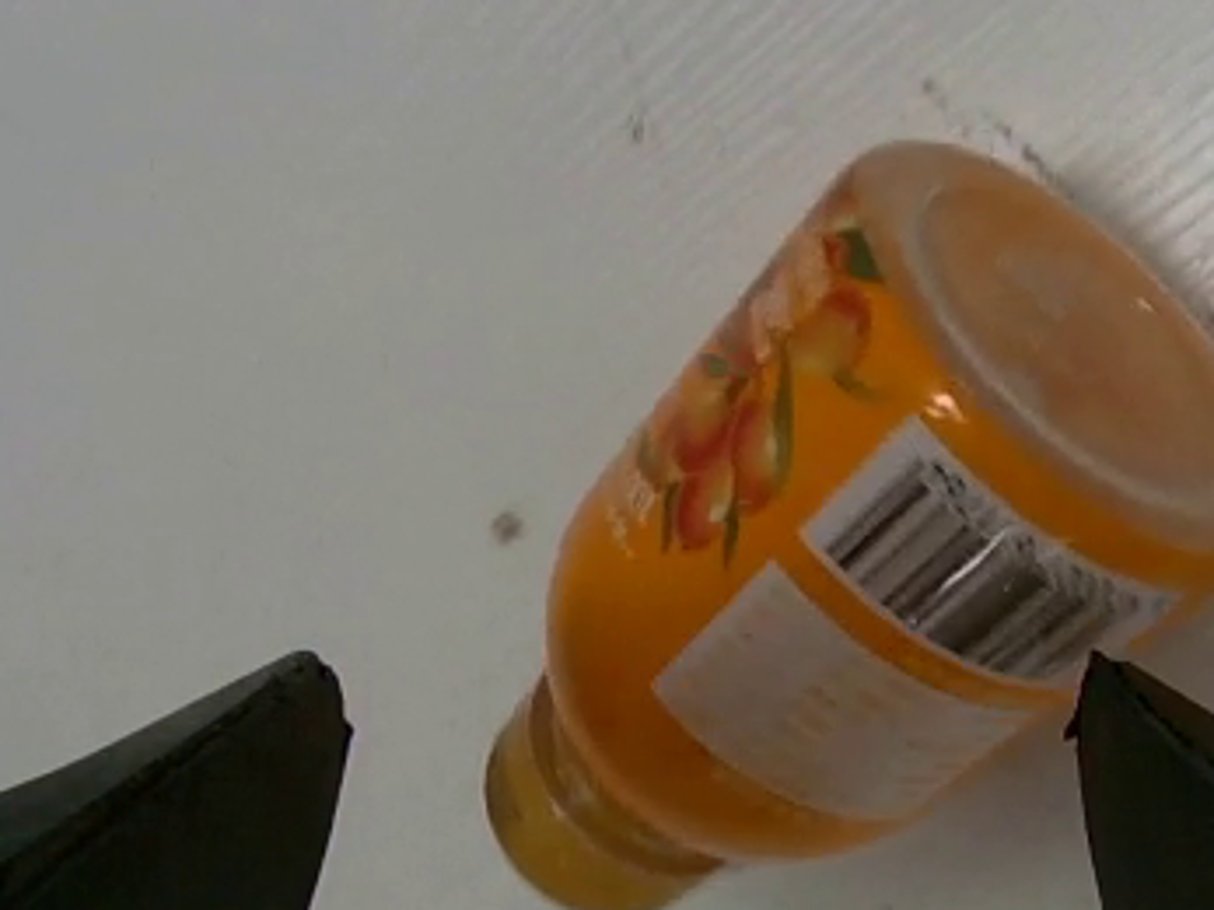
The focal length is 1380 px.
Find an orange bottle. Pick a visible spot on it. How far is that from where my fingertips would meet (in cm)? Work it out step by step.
Where the fingertips would meet: pixel (708, 695), depth: about 14.9 cm
Orange bottle: pixel (956, 453), depth: about 13.3 cm
Forward = object depth - fingertip depth = 13.3 - 14.9 = -1.6 cm
Right of the fingertips: about 2.5 cm
Down from the fingertips: about -2.5 cm
Distance = sqrt(forward^2 + right^2 + down^2) = sqrt((-1.6)^2 + 2.5^2 + (-2.5)^2) = 3.9 cm
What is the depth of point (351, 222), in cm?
24.9
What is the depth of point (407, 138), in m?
0.241
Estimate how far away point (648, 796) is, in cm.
15.9
